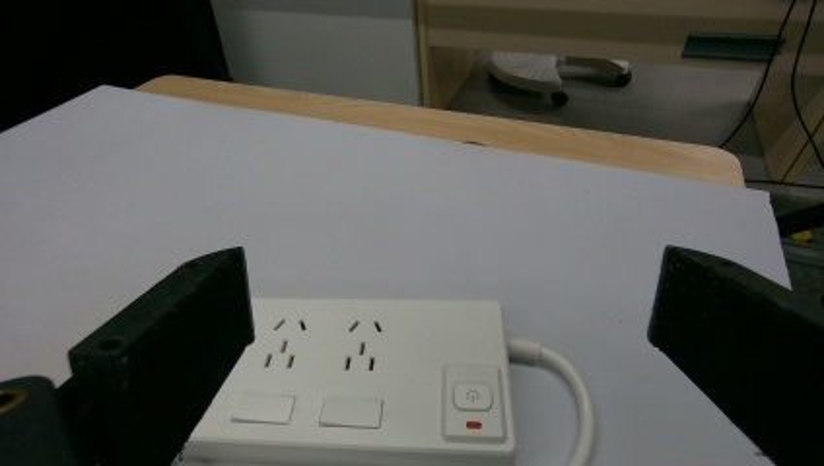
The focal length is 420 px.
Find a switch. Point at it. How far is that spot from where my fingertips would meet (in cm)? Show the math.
Where the fingertips would meet: at (444, 257), depth: about 11.2 cm
Switch: at (261, 408), depth: about 20.7 cm
Ahead = object depth - fingertip depth = 20.7 - 11.2 = 9.5 cm
Right of the fingertips: about -8.3 cm
Down from the fingertips: about 8.0 cm
Distance = sqrt(ahead^2 + right^2 + down^2) = sqrt(9.5^2 + (-8.3)^2 + 8.0^2) = 14.9 cm
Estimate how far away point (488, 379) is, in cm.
21.0
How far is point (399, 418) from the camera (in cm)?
20.0
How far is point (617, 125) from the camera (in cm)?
156.7
